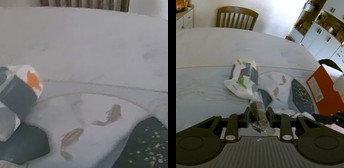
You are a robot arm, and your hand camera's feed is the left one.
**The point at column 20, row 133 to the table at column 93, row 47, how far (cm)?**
About 23.4 cm.

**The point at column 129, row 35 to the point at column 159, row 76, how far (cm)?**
About 13.6 cm.

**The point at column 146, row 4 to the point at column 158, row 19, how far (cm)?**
About 68.1 cm.

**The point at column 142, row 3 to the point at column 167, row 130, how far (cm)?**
About 103.7 cm.

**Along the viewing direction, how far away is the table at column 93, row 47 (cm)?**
About 45.5 cm.

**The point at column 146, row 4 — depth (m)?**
About 1.201 m.

